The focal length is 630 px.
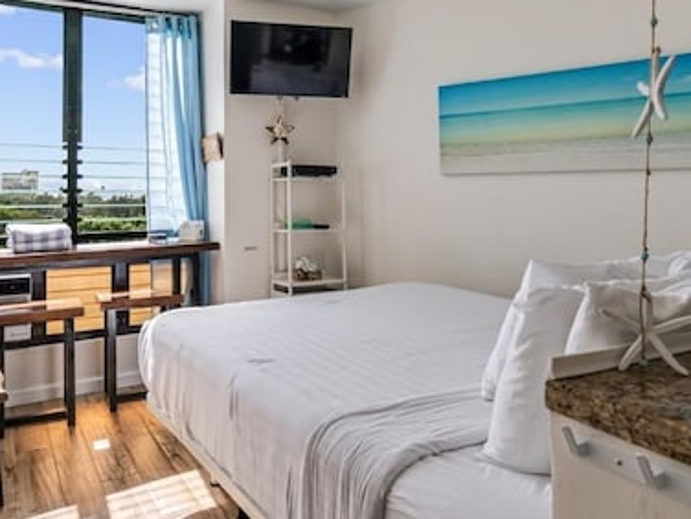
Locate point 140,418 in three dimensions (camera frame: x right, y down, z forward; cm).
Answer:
(-122, 94, 376)

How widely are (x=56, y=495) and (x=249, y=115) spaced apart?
8.58 feet

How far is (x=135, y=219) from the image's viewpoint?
445 centimetres

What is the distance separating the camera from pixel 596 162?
3.25 m

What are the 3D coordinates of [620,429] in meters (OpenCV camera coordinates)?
(0.30, 0.19, 0.70)

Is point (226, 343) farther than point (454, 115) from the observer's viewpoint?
No

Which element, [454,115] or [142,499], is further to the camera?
[454,115]

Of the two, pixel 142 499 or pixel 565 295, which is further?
pixel 142 499

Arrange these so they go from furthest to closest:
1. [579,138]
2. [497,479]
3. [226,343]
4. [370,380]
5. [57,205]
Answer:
1. [57,205]
2. [579,138]
3. [226,343]
4. [370,380]
5. [497,479]

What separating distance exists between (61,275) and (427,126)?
8.46 feet

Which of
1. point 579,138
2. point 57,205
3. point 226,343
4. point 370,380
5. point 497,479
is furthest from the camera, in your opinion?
point 57,205

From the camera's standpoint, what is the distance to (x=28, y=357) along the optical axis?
13.3ft

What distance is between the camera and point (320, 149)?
4.69 metres

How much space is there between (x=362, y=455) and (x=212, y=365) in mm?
988

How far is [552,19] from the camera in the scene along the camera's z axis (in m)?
3.41

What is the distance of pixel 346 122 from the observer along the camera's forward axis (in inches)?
183

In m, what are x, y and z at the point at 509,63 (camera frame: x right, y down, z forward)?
(0.96, -1.14, 3.62)

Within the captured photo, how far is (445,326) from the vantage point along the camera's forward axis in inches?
107

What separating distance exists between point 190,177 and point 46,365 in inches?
61.6

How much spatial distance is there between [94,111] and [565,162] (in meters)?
3.09

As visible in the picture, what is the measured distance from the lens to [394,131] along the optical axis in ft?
14.1

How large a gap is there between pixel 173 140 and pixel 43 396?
6.25 feet

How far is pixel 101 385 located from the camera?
427 cm
